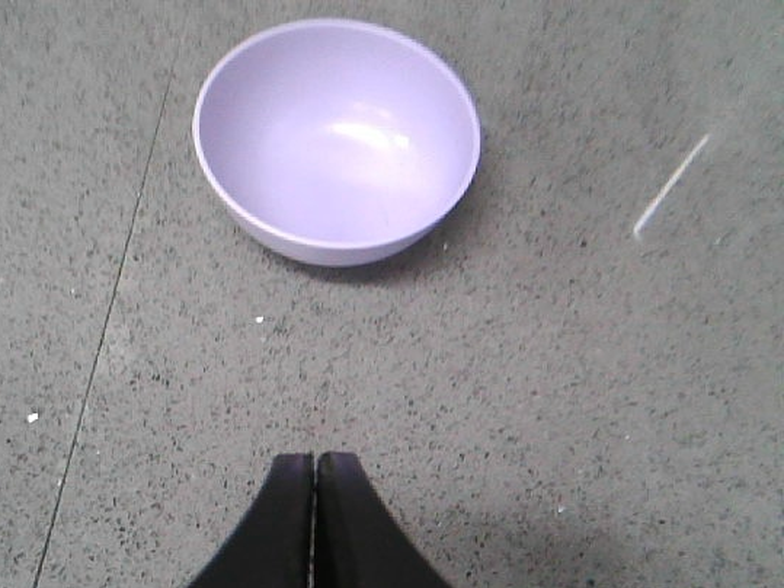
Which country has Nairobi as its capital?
Nairobi is the capital of Kenya.
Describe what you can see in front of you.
I see a glossy, light purple bowl sitting on a grey, speckled surface with a thin dark line running along the left side. A thin white streak shows on the right, and the dark tips of my gripper are at the bottom of the view.
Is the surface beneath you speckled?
Yes, the grey surface is covered in small dark and light specks.
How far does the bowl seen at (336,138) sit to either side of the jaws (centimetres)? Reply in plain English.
Approximately 1.3cm to the right.
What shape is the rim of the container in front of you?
Round, like a circle.
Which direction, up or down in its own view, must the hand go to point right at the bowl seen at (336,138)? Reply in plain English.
Move the hand up.
